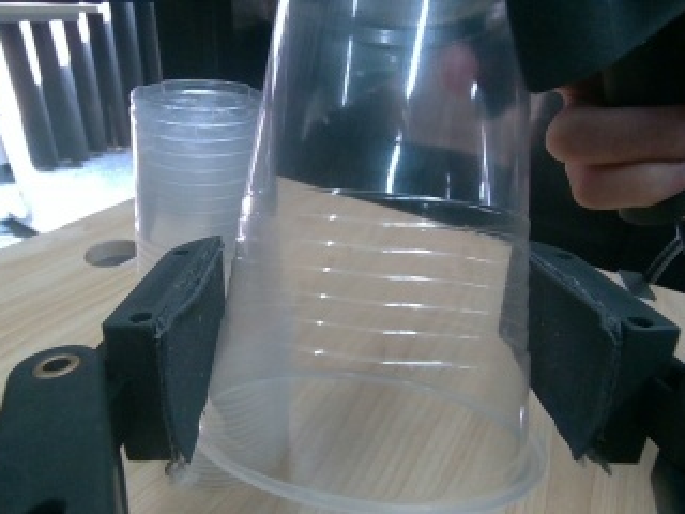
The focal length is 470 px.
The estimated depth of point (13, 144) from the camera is 1.5 m.
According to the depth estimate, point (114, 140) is 2.3 m from the camera.
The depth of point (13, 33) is 1.7 m.
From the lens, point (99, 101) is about 2.1 m away.
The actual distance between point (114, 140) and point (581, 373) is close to 2.6 m.
